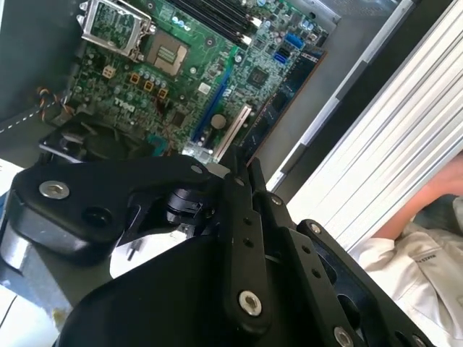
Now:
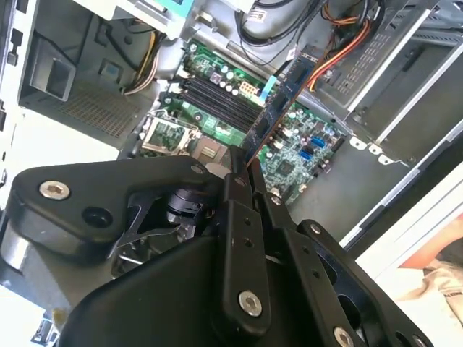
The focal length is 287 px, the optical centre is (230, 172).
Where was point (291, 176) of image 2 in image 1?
[265, 88]
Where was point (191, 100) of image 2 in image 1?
out of view
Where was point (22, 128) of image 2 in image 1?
out of view
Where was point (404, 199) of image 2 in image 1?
[393, 49]
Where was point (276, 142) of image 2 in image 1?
[244, 36]
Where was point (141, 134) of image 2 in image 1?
[79, 18]
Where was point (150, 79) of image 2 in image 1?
out of view
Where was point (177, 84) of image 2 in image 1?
out of view
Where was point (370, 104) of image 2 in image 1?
out of view
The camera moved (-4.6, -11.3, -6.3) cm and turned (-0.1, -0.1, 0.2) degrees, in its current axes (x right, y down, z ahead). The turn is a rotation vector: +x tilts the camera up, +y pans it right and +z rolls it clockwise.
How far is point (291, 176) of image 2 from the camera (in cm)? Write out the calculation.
Same point in image 1: (265, 88)
Lens distortion: small
With the camera's turn undone = (265, 88) rotated by (0.1, 0.1, -0.2) degrees = (265, 87)
Disparity in y = 87 − 176 = -89 px
Pixels from centre = 87 − 172 = -85 px
Depth = (focal length × move down − pixels from centre × move ahead) / disparity = (287 × (-11.3) − (-85) × (-6.3)) / (-89) = (-3243.1 − 535.5) / (-89) = -3778.6 / (-89) = 42.5 cm
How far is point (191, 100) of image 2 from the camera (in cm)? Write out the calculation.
Same point in image 1: out of view, so can't triangulate
Depth ≈ 35.8 cm
